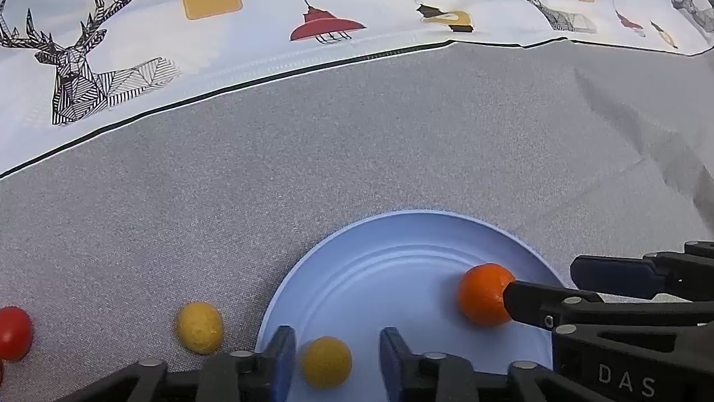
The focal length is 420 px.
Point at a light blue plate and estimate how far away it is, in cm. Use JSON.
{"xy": [392, 269], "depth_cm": 24.5}
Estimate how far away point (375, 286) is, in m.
0.238
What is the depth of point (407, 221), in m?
0.245
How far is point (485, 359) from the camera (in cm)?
22.3
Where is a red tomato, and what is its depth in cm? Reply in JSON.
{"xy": [8, 332], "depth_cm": 17.5}
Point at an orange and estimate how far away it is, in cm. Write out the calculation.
Position in the image: (482, 287)
Opposite edges: (481, 326), (488, 263)
Size in the image = √((488 − 481)² + (326 − 263)²) = 63 px
Physical size ≈ 3.6 cm
Distance from the camera = focal length × physical size / size in the image = 420 × 3.6 / 63 = 24.0 cm
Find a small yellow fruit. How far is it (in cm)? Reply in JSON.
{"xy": [200, 325], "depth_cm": 20.4}
